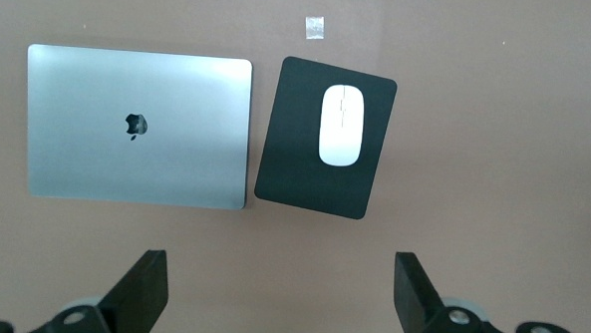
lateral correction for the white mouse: 6.2 cm right
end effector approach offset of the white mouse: 37.7 cm
